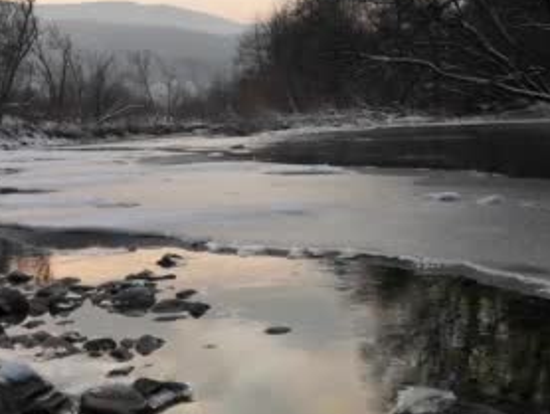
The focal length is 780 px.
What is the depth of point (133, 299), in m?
5.484
